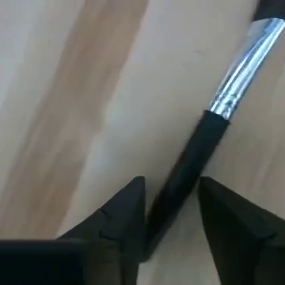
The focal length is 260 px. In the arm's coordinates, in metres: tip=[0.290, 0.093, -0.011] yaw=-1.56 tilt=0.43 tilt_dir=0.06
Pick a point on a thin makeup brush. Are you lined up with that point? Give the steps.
Thin makeup brush: at (232, 90)
Going straight down, the gripper lands at: (174, 189)
Offset right in the picture ≈ 0.025 m
Offset up in the picture ≈ 0.042 m
Picture right, in the arm's axes = (cos(yaw), sin(yaw)) = (cos(-1.56), sin(-1.56)) = (0.011, -1.000)
Picture up, in the arm's axes = (-sin(yaw), cos(yaw)) = (1.000, 0.011)
Move = offset right × picture right + offset up × picture up = 0.025 × (0.011, -1.000) + 0.042 × (1.000, 0.011) = (0.042, -0.025) m
New position = tip + move = (0.290, 0.093) + (0.042, -0.025) = (0.332, 0.068) m
Length of the move = √(0.042² + (-0.025)²) = 0.049 m
Lined up (within 0.02 m)? 0.049 ≥ 0.02, so no
